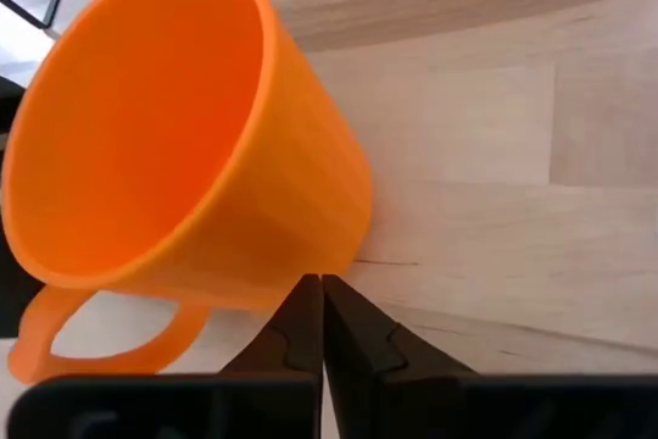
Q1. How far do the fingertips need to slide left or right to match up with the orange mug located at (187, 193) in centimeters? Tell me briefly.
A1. Something like 5.3 cm to the left.

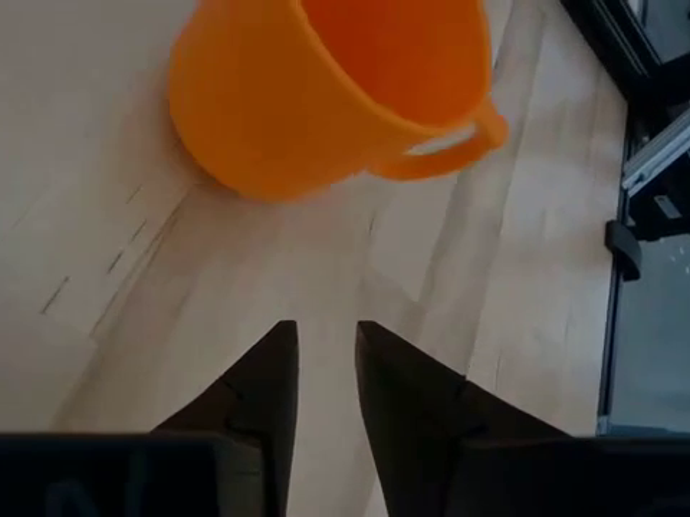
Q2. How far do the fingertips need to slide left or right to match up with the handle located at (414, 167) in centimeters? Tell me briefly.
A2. Something like 4.1 cm to the right.

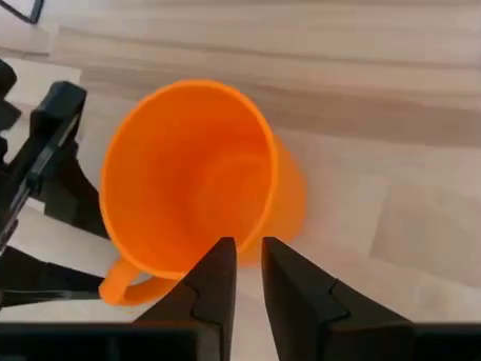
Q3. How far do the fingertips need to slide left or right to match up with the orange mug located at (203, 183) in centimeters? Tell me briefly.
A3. Something like 2.2 cm to the left.

